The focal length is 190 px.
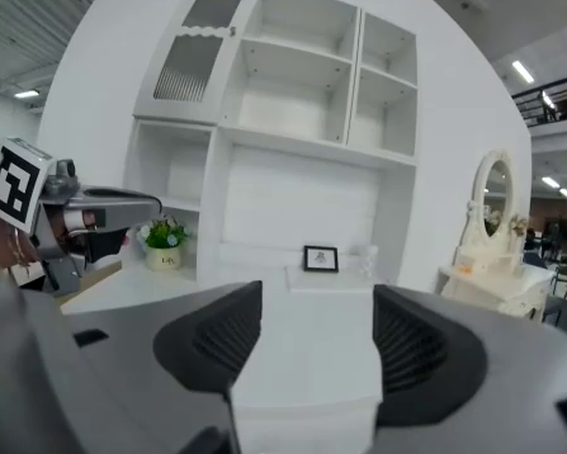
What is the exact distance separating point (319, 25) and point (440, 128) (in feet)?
2.830

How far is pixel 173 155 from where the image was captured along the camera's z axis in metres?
0.737

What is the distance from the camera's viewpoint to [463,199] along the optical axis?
878mm

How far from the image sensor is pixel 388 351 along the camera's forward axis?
7.5 centimetres

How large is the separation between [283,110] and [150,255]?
2.438ft

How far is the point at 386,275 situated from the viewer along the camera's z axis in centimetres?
73.8

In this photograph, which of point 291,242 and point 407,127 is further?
point 291,242

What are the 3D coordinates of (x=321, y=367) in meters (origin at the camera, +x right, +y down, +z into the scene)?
(0.068, 0.295, 0.363)

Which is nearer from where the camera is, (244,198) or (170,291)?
(170,291)

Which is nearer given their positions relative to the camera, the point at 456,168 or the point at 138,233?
the point at 138,233

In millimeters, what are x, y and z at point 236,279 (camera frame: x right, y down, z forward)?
(-168, 189, 695)

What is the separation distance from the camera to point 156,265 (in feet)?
2.005

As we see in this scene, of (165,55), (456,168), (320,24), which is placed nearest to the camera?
(165,55)

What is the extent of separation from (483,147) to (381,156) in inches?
43.83

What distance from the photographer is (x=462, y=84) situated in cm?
69.8

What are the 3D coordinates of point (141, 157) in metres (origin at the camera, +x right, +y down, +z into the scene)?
(-0.480, -0.206, 0.551)

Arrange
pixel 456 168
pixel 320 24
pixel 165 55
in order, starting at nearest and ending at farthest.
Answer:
pixel 165 55
pixel 320 24
pixel 456 168

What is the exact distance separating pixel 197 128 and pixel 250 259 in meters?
0.546

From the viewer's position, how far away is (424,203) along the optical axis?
2.799 feet

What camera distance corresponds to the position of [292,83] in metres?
0.679

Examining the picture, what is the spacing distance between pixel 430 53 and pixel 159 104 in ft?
4.753

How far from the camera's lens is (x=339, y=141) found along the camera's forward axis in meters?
0.561

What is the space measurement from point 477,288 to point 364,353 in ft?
2.755
